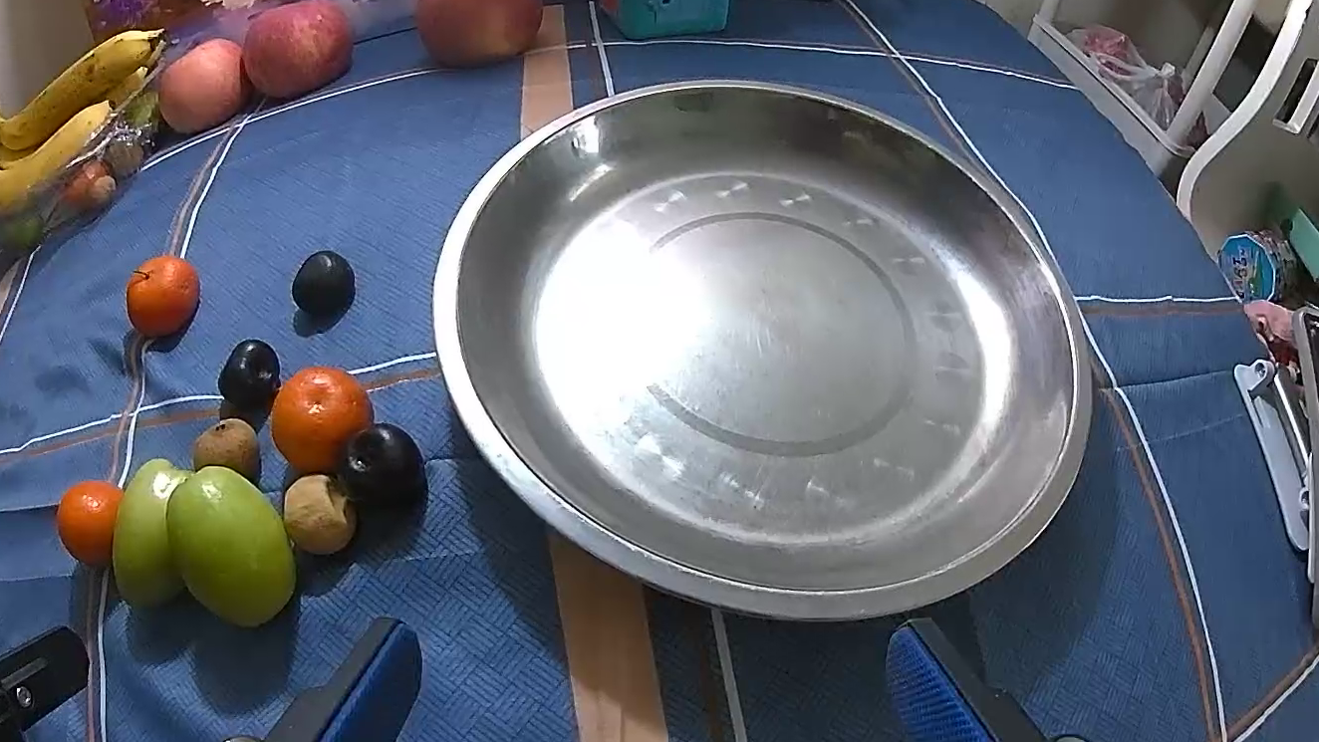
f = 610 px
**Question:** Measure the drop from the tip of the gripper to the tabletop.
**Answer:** 47 millimeters.

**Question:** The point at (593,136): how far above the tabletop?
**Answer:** 23 millimeters.

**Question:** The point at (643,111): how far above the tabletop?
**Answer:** 26 millimeters.

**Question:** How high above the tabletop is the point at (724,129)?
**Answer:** 15 millimeters.

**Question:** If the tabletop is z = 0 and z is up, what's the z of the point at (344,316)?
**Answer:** 0 millimeters.

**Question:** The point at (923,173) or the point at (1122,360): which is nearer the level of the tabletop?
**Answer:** The point at (1122,360).

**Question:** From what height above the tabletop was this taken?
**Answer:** 179 millimeters.

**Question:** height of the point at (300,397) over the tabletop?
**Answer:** 25 millimeters.

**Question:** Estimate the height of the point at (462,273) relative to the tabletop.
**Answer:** 28 millimeters.

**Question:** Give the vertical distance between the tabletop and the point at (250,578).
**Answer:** 24 millimeters.

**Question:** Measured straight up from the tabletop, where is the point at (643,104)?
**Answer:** 29 millimeters.

